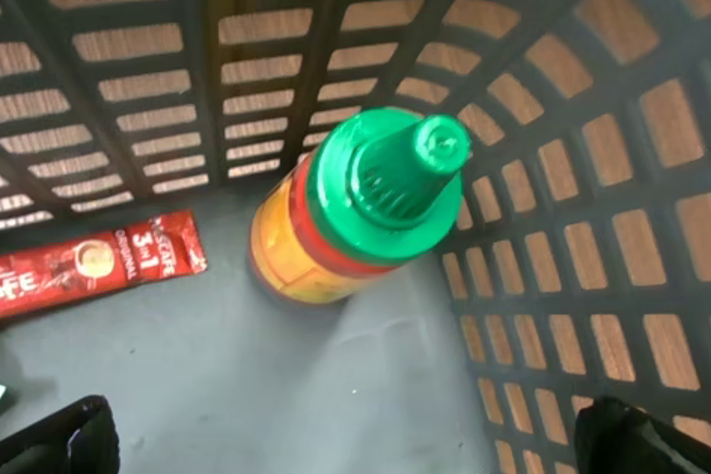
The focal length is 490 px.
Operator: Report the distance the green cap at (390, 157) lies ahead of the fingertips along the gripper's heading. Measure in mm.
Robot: 33
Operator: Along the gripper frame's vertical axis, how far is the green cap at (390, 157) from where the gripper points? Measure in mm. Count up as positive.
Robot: 43
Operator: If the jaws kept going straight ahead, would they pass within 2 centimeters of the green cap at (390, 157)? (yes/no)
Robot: no
